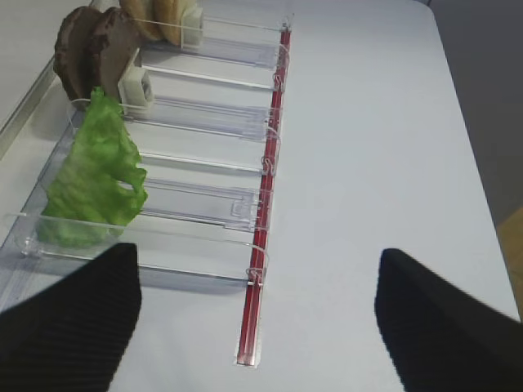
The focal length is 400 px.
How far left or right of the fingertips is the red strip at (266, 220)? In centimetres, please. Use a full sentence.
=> Centering the tool tip on the red strip at (266, 220) calls for a sideways translation of 0.4 cm right.
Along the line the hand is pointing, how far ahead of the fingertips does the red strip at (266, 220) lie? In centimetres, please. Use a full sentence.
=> Along the tool axis, the red strip at (266, 220) sits beyond the tool tip by 19.2 cm.
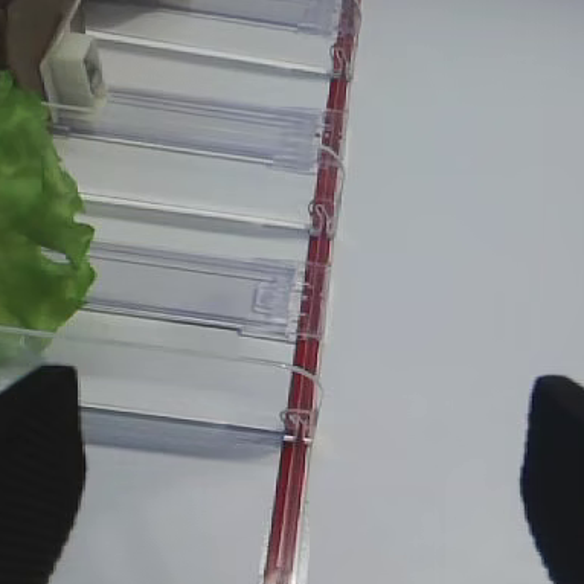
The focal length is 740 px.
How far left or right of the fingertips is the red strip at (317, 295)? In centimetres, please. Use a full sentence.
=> Centering the tool tip on the red strip at (317, 295) calls for a sideways translation of 0.4 cm right.
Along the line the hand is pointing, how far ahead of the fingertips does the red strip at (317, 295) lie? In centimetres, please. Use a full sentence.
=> Along the tool axis, the red strip at (317, 295) sits beyond the tool tip by 20.3 cm.
